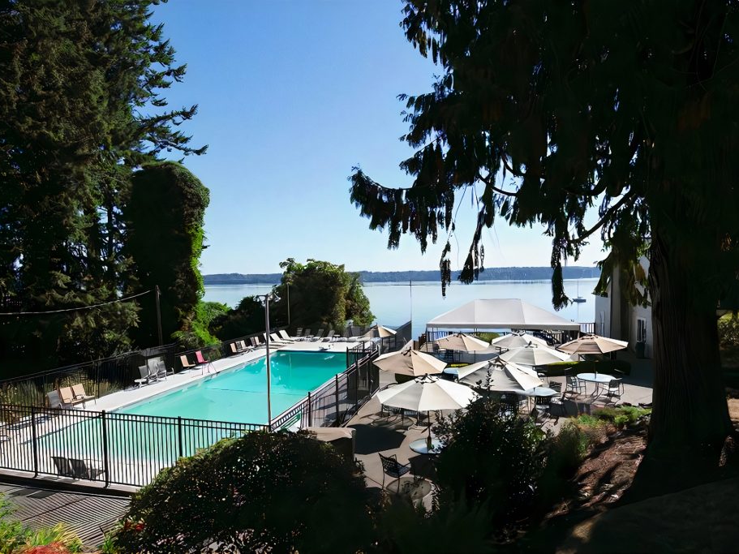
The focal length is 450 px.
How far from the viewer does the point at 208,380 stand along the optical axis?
20.6m

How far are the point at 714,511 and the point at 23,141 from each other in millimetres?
25634

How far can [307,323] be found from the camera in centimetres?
3413

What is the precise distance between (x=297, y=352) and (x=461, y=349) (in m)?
11.2

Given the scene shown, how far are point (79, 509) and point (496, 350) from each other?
17928mm

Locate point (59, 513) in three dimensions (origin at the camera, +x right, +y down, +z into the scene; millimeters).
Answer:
(-5593, 4273, 8307)

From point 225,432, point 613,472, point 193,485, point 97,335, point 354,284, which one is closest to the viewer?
point 193,485

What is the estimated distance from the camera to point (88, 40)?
2536cm

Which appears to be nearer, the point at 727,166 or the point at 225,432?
the point at 727,166

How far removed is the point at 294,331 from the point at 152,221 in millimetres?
12340

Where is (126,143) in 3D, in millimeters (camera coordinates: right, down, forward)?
(-15528, -8578, 29355)

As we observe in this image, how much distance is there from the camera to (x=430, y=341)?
1091 inches

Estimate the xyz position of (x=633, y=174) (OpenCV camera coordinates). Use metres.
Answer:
(3.23, -1.25, 5.40)

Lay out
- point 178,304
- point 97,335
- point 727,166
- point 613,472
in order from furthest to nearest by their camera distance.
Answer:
point 178,304, point 97,335, point 613,472, point 727,166

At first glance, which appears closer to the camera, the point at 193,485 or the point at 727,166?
the point at 727,166

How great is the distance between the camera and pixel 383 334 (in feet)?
80.4

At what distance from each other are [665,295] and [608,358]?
15.3 metres

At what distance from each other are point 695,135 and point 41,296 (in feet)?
78.5

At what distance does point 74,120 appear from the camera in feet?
71.6

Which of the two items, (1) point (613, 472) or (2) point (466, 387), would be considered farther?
(2) point (466, 387)

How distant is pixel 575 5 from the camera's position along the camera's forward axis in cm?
437

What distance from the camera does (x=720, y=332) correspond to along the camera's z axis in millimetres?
15774

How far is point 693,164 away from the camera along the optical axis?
3.86 metres
